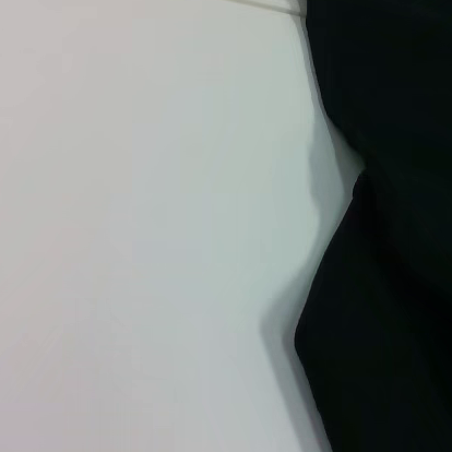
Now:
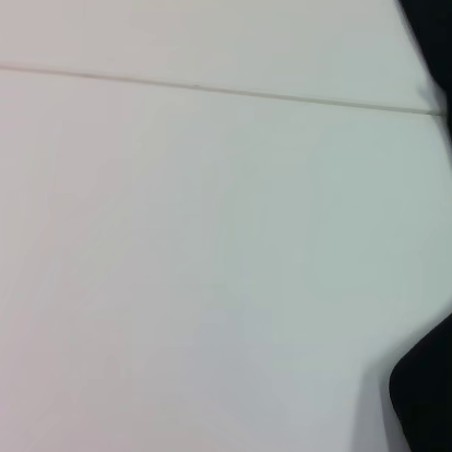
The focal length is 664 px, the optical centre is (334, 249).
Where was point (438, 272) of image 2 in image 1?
[282, 173]
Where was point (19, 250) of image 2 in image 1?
out of view
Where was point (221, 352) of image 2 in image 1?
[25, 241]
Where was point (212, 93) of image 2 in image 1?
out of view
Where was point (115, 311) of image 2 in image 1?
out of view
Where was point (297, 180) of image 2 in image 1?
[133, 66]
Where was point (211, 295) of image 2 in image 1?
[18, 180]
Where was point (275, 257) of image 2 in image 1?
[100, 145]
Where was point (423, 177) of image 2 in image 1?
[275, 77]
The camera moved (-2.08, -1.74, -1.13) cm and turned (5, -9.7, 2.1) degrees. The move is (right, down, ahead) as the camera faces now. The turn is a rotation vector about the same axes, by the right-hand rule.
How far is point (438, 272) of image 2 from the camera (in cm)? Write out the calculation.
Match in image 1: (282, 173)
Lens distortion: small
Corrected for the turn = (282, 173) rotated by (-5, 9.7, -2.1) degrees = (393, 231)
Disparity in x = 393 - 438 = -45 px
Pixels from centre = 393 - 334 = 59 px
Depth = (focal length · move right - pixels from centre · move ahead) / disparity = (664 · (-2.08) - 59 · (-1.13)) / (-45) = (-1381.12 - (-66.67)) / (-45) = -1314.45 / (-45) = 29.2 cm
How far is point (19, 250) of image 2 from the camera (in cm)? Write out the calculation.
Match in image 1: out of view, so can't triangulate
Depth ≈ 25.5 cm
